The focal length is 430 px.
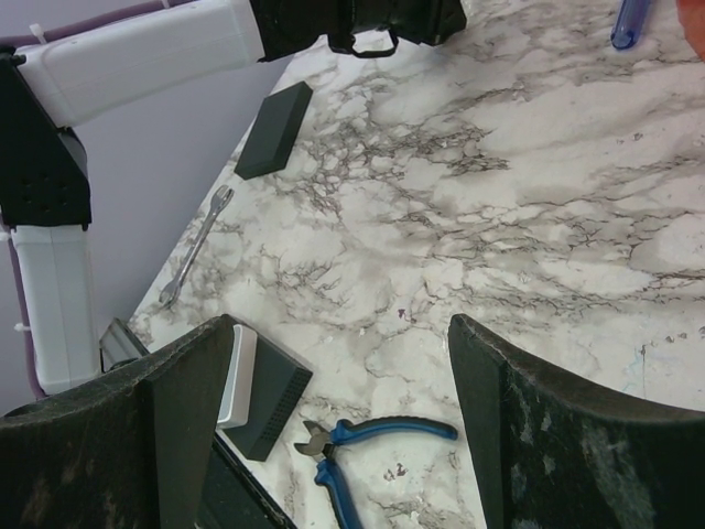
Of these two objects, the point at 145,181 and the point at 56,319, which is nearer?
the point at 56,319

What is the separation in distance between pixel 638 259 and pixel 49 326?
1.676ft

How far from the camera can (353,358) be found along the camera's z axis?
0.417m

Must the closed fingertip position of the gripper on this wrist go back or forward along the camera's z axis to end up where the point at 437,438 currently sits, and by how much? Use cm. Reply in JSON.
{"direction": "forward", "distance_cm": 18.4}

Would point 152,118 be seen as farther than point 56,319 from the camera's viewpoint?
Yes

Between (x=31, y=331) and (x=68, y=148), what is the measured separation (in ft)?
0.633

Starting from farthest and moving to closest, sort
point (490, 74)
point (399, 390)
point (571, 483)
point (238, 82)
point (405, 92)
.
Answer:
point (238, 82)
point (405, 92)
point (490, 74)
point (399, 390)
point (571, 483)

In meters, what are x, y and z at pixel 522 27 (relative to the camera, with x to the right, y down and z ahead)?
(0.188, -0.272, 0.482)

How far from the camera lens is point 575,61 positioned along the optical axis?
416 millimetres

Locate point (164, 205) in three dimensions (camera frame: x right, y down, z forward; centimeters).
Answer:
(-34.8, -11.3, 78.1)

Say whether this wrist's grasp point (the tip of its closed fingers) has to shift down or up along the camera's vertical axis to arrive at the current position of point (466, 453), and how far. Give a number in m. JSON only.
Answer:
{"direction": "down", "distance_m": 0.117}

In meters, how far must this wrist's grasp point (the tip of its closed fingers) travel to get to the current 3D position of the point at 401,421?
0.219

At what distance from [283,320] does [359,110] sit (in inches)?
12.28

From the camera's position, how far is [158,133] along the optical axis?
2.443 ft

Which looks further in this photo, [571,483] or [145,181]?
[145,181]

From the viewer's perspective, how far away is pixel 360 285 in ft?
1.487

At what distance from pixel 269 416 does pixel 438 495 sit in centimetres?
17.8

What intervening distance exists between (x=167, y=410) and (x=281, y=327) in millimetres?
403

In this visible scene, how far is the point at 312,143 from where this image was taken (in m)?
0.638

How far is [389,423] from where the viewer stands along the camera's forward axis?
1.127ft

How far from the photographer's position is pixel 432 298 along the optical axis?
393 millimetres

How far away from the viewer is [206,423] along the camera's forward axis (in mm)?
123

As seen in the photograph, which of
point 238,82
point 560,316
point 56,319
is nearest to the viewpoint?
point 560,316

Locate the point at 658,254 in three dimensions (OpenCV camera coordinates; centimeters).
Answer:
(21.1, -1.0, 29.8)

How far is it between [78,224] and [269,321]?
8.85 inches

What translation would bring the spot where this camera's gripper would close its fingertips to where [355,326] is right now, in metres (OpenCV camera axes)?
(0.005, 0.040, 0.284)

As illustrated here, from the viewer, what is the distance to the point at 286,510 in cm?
38.5
